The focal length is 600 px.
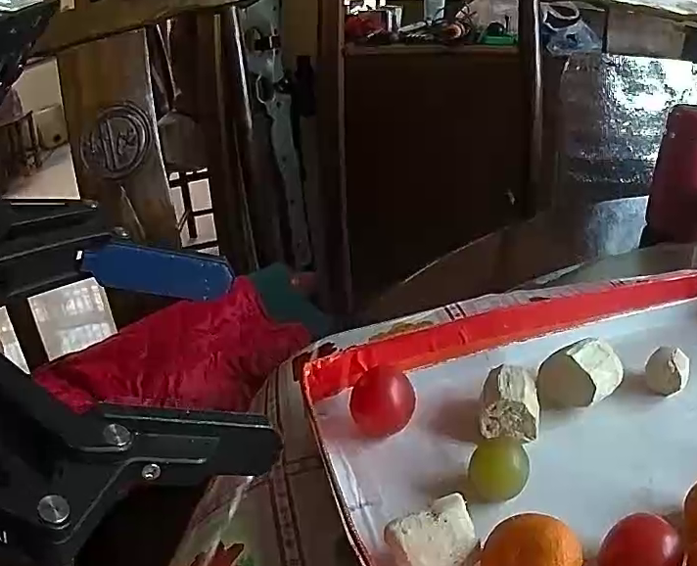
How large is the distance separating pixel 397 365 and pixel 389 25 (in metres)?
1.155

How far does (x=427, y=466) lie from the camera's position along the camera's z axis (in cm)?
25.9

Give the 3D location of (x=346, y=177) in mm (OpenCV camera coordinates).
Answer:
(-13, -230, 1314)

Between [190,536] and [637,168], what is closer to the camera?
[190,536]

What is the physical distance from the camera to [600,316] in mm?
331

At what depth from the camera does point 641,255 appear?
0.440 meters

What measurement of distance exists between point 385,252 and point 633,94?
2.461ft

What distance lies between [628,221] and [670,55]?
39.0 centimetres

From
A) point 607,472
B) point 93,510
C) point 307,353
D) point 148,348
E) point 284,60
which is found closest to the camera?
point 93,510

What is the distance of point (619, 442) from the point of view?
10.17 inches

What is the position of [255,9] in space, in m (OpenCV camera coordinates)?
(-0.219, -0.563, 1.145)

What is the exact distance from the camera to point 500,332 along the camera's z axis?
0.316m

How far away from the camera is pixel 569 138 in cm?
76.9

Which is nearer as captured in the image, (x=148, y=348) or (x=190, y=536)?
(x=190, y=536)

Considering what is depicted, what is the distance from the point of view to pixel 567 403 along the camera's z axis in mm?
277

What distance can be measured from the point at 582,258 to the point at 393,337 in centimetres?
27.5

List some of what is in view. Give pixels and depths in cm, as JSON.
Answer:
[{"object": "green fruit", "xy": [499, 469], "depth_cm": 22.6}, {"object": "maroon flask", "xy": [687, 170], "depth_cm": 50.2}]

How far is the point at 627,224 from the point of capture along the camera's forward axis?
0.577 meters
